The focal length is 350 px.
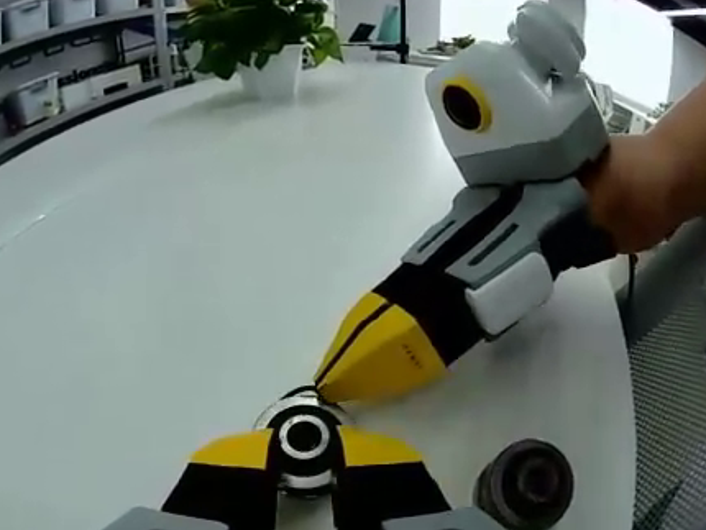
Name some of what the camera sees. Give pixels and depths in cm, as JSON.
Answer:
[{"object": "gleaming metal wheel", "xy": [302, 440], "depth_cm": 11.7}]

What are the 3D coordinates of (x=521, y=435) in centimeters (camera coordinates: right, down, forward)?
(8.3, 8.1, 13.9)

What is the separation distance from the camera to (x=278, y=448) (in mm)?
104

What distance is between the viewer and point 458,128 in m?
0.15

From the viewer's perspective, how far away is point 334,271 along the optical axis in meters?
0.23

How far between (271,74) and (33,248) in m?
0.60

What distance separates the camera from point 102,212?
0.29 meters

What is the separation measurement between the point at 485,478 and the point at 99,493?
0.547 feet

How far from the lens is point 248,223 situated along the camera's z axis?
0.27 meters

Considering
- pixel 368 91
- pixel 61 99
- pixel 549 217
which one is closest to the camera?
pixel 549 217

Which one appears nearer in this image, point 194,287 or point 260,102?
point 194,287

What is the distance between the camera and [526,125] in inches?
4.59

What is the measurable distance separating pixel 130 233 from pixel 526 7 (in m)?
0.32

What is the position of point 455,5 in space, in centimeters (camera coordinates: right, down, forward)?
(162.8, -383.5, 394.9)

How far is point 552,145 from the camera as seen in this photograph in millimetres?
113

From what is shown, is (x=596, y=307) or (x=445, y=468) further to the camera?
(x=596, y=307)

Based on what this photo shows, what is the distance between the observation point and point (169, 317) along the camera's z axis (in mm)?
187

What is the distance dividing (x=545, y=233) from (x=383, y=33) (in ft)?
6.86
